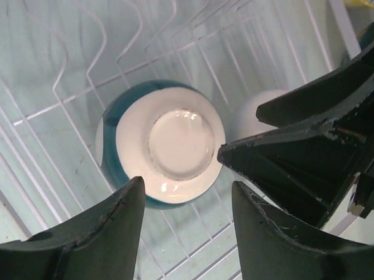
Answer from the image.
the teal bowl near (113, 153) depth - 20.1 centimetres
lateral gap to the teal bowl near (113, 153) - Left 5.3 centimetres
